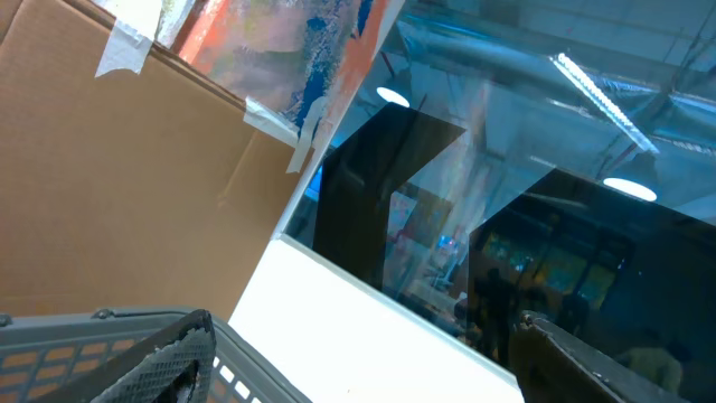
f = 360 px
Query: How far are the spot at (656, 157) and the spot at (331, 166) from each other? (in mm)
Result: about 688 mm
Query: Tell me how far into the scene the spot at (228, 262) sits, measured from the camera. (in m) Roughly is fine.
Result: about 0.81 m
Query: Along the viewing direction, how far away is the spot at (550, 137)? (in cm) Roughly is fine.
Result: about 76 cm
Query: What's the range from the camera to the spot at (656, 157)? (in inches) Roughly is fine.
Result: about 27 in
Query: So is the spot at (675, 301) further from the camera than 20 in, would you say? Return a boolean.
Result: true
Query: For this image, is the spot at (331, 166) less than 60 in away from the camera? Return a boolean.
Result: true
